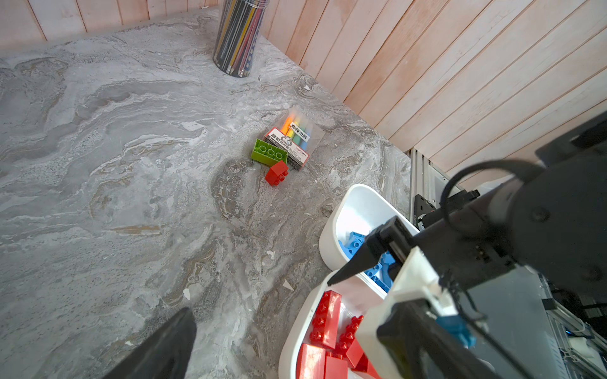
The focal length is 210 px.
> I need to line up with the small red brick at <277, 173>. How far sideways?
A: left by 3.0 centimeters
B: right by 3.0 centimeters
A
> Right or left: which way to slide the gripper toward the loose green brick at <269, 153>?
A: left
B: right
A
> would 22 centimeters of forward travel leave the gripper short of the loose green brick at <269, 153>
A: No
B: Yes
B
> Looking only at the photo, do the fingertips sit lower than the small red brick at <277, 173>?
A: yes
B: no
A
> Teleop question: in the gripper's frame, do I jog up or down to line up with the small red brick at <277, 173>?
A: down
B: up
A
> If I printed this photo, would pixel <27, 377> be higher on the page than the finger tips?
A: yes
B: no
B
